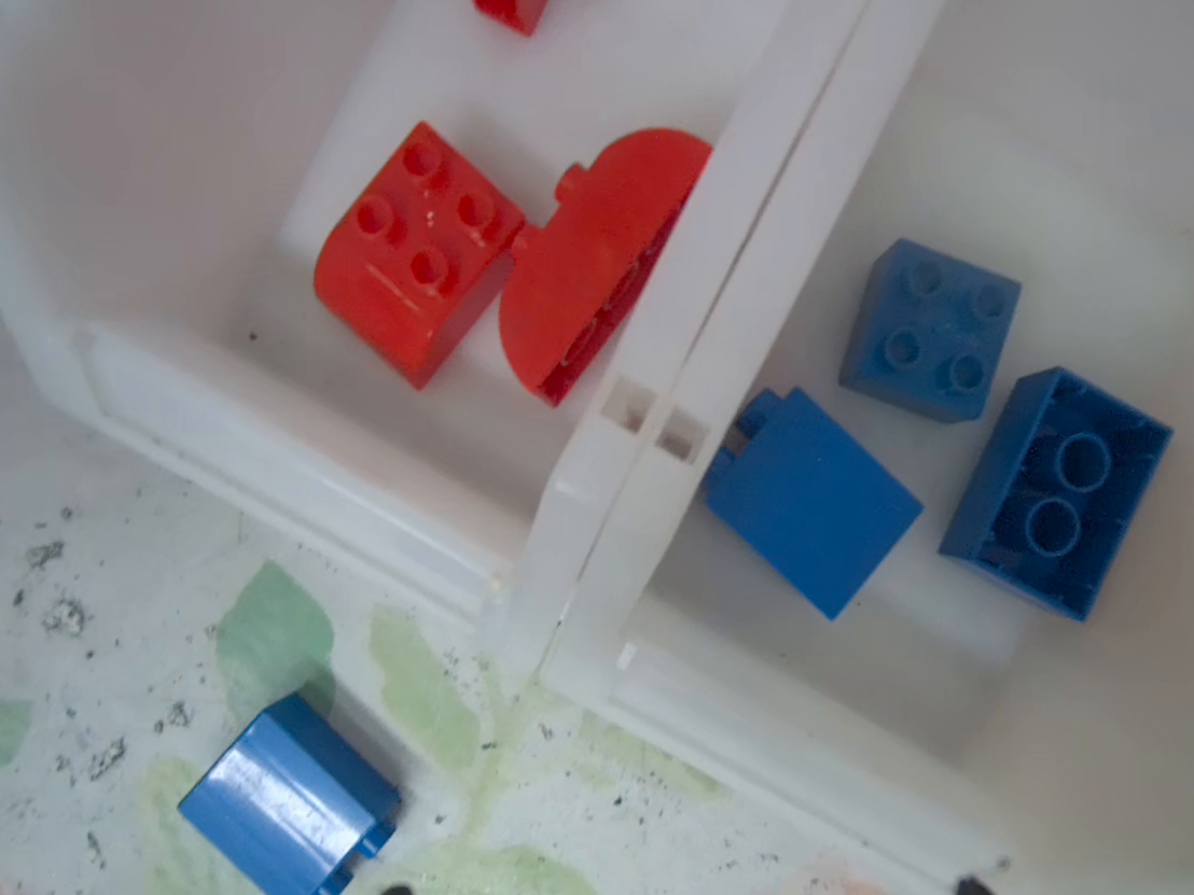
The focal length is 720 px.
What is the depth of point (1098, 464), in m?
0.172
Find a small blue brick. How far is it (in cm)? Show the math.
Pixel: (800, 492)
Edge pixels: (756, 549), (856, 441)
Size in pixels = √((856 − 756)² + (549 − 441)²) = 147 px
Real size ≈ 3.1 cm
Distance from the camera = focal length × real size ÷ size in pixels = 720 × 3.1 ÷ 147 = 15.2 cm
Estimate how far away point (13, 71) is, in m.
0.130
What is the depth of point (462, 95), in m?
0.190
